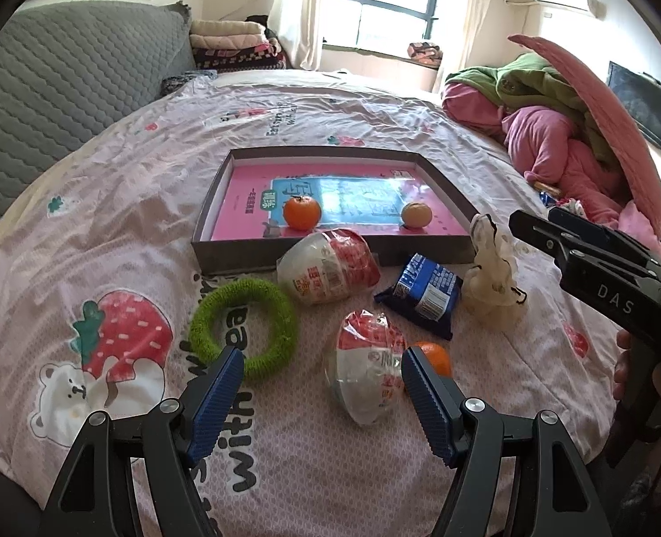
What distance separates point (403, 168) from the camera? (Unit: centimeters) 42.0 centimeters.
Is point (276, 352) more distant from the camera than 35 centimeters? Nope.
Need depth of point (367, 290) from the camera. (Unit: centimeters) 22.2 centimeters.
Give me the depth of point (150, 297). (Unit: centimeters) 18.9 centimeters.
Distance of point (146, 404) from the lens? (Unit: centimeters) 13.5 centimeters.
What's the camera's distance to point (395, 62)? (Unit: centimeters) 223.2 centimeters.
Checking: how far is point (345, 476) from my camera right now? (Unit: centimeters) 12.6 centimeters.
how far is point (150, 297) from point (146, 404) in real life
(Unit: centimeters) 9.0 centimeters.
